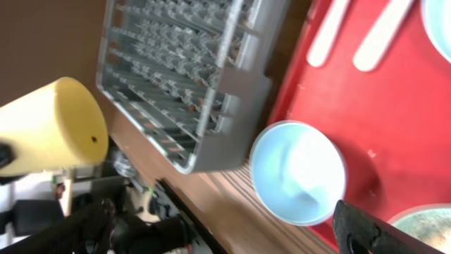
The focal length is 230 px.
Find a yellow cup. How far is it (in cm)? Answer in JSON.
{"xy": [53, 131], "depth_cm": 17.9}
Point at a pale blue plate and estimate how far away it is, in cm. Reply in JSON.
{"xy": [435, 20], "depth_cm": 20.6}
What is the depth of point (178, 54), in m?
0.505
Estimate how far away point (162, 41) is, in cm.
54.5
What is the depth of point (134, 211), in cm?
274.8
